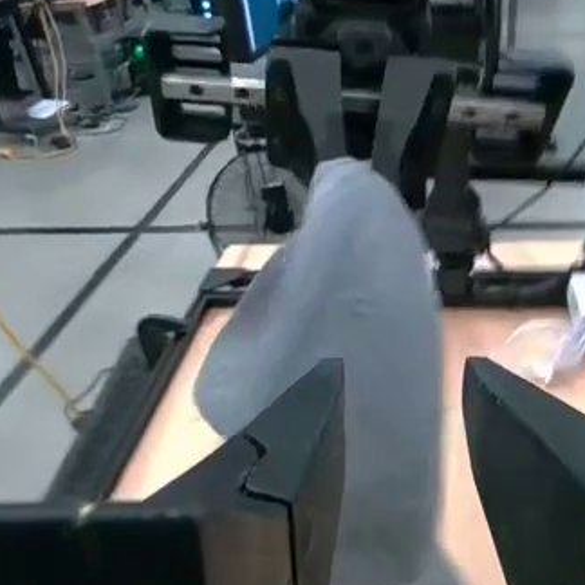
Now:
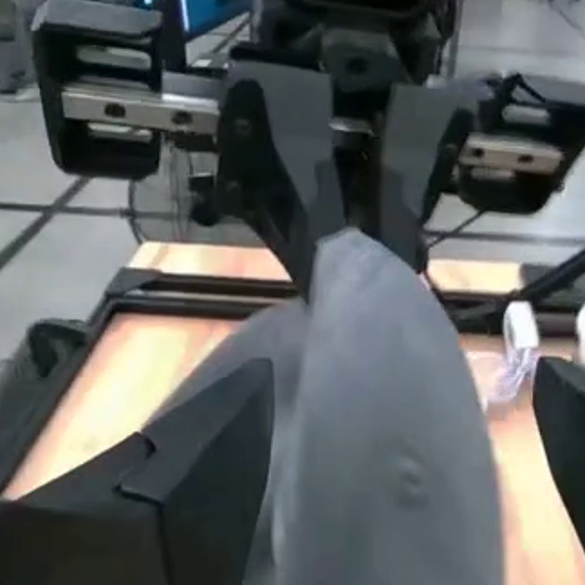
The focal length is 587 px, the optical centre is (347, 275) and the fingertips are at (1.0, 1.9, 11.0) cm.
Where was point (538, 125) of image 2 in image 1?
[528, 87]
